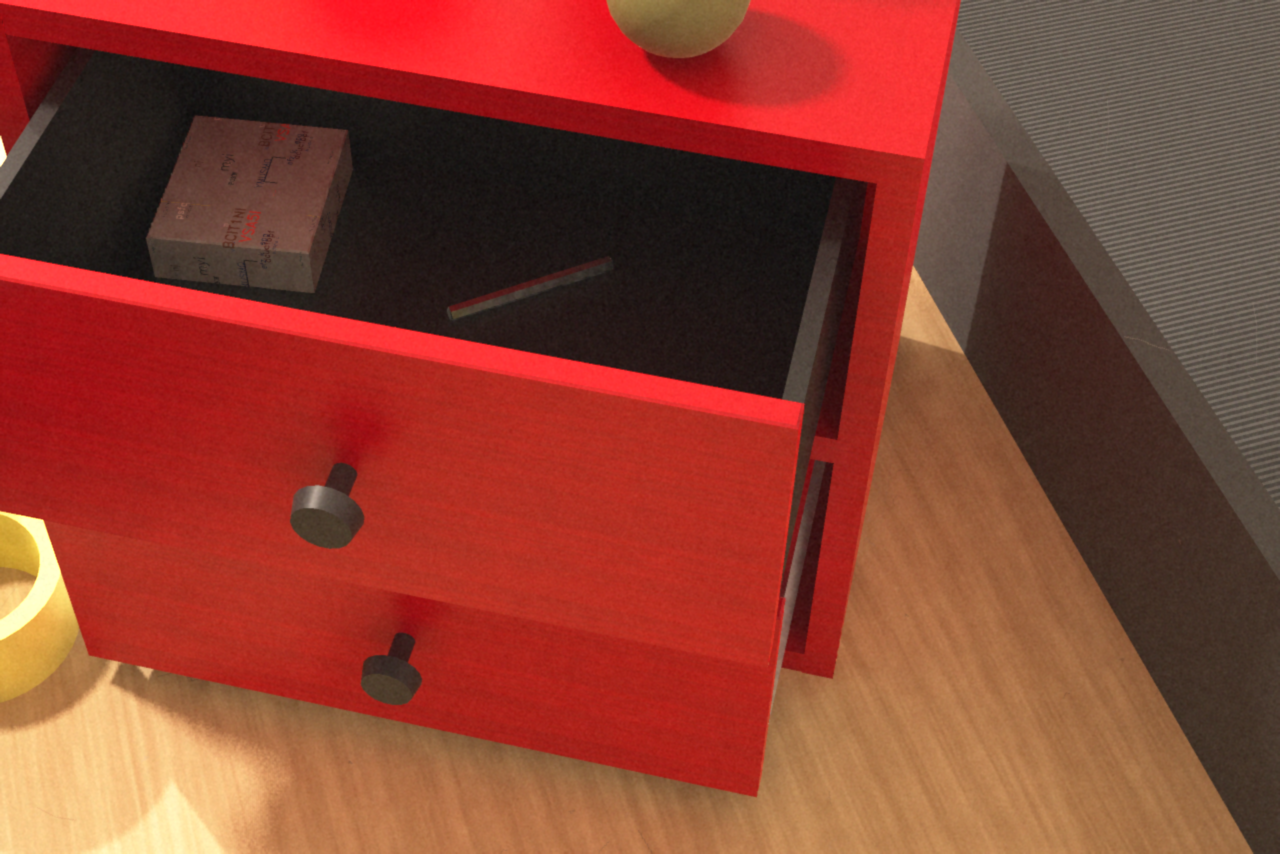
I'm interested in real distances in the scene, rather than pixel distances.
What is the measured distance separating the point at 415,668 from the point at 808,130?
0.31 meters

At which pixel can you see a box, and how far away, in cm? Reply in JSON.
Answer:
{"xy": [251, 204], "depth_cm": 90.9}

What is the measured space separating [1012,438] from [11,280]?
23.28 inches

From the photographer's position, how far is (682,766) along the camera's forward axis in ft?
3.06

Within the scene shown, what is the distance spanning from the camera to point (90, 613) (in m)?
0.95

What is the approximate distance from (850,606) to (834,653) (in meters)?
0.05

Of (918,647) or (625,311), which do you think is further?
(918,647)

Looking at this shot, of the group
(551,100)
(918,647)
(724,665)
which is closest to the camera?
(551,100)

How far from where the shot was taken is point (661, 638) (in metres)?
0.79

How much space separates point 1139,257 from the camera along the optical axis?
8.066 feet

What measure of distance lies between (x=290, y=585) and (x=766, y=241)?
0.27 meters

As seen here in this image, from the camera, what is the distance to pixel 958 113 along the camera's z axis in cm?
108.0

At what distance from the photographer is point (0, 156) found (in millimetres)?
1238

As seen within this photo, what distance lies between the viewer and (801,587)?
1.02 m

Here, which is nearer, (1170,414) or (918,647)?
(1170,414)

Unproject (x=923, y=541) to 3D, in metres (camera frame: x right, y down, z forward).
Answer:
(0.152, 0.061, 1.060)

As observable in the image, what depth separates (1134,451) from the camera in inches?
38.14

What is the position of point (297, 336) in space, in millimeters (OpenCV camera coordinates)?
(-120, -32, 696)
